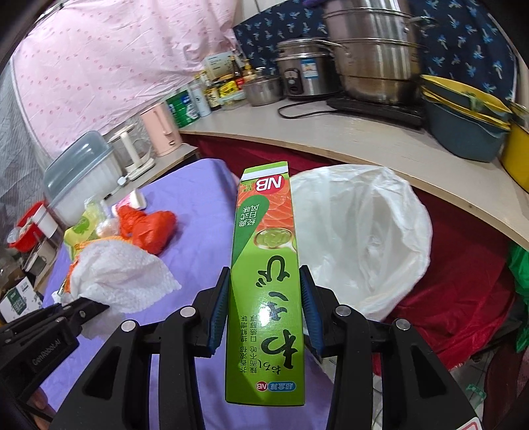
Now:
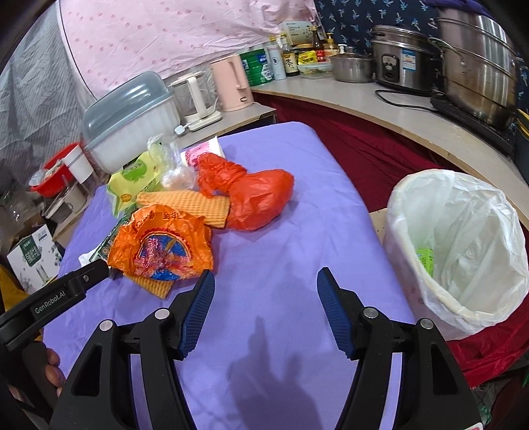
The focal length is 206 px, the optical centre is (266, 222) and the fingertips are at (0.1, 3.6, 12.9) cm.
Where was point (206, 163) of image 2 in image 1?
[121, 214]
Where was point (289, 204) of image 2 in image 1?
[176, 234]
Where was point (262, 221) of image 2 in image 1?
[152, 251]
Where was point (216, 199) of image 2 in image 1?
[130, 239]
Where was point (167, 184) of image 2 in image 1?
[100, 233]
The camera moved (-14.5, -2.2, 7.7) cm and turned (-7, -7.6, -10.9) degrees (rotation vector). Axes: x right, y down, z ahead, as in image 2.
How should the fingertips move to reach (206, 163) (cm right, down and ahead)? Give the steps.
Match in image 1: (121, 214)
Lens distortion: too large to triangulate
Estimated depth ≈ 29.0 cm
Right of the camera ≈ -9.0 cm
Down from the camera ≈ -8.8 cm
Offset = (right, down, depth) - fingertips = (-9.0, -8.8, 29.0) - (0.1, 3.6, 12.9) = (-9.1, -12.4, 16.1) cm
Between the fingers? no
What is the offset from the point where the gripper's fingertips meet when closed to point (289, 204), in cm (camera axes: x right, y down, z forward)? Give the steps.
Match in image 1: (176, 234)
Lens distortion: too large to triangulate
Estimated depth ≈ 29.2 cm
Right of the camera = (x - centre x) * depth / focal length = (289 - 266) * 29.2 / 206 = 3.3 cm
Down from the camera = (y - centre y) * depth / focal length = (204 - 222) * 29.2 / 206 = -2.6 cm
Offset = (right, down, depth) - fingertips = (3.3, -2.6, 29.2) - (0.1, 3.6, 12.9) = (3.2, -6.2, 16.3) cm
Between the fingers? no
